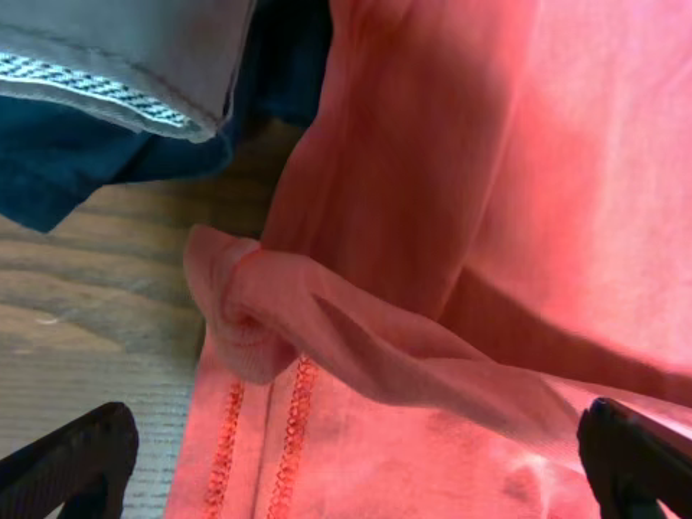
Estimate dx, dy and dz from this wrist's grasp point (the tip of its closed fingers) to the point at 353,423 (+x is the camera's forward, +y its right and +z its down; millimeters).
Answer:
(69, 1, 24)

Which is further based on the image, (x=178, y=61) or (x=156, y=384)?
(x=156, y=384)

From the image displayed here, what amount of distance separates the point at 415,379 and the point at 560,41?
0.138m

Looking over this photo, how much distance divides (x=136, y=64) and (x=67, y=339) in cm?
12.8

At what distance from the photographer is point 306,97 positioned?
0.140m

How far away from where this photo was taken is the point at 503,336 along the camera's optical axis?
17.0 centimetres

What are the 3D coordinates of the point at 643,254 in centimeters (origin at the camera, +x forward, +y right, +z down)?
(17.5, 11.4, -0.2)

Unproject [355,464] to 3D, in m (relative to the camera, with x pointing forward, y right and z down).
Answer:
(0.164, 0.003, 0.072)

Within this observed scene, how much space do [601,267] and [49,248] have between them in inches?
7.77

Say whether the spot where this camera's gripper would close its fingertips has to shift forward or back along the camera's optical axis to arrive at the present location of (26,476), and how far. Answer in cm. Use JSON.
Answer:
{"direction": "back", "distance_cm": 2.8}

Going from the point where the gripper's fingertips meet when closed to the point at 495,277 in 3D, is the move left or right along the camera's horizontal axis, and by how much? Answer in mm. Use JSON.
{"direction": "right", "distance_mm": 53}

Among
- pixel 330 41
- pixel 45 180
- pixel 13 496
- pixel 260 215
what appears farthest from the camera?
pixel 260 215

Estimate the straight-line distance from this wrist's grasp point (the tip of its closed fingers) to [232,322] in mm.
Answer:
64

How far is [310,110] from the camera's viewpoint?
0.141 m

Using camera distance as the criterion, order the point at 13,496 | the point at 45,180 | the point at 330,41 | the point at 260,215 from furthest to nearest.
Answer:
the point at 260,215
the point at 330,41
the point at 45,180
the point at 13,496

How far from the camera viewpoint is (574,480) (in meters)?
0.168

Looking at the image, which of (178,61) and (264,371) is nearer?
(178,61)

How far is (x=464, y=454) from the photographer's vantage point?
0.546 ft

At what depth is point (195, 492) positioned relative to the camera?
0.526 ft

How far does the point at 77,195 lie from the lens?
10.9cm

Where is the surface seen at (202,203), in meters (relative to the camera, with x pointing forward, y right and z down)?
(0.164, -0.050, -0.019)

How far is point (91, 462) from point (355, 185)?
115 mm

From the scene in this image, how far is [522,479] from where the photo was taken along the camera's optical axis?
0.167m

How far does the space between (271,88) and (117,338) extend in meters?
0.098

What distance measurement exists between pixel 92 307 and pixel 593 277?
180 millimetres

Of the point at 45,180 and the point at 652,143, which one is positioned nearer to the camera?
the point at 45,180

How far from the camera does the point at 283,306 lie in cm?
14.2
